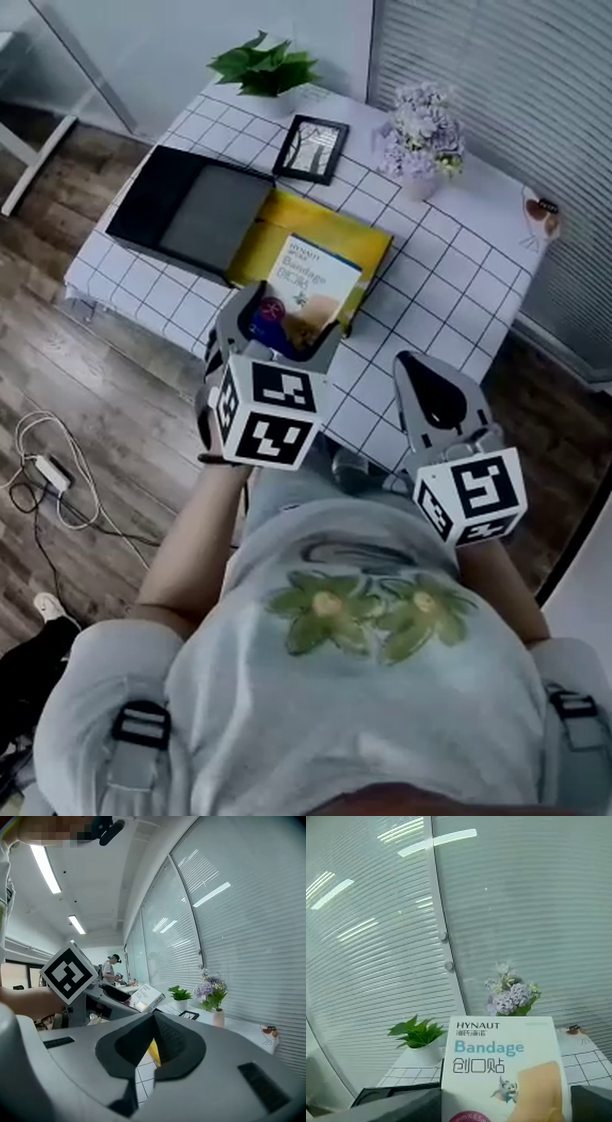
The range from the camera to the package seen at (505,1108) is 6.8cm.
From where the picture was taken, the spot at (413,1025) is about 51.9cm away.
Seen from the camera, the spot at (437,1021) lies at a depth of 67.5cm.
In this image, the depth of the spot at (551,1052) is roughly 8.4cm.
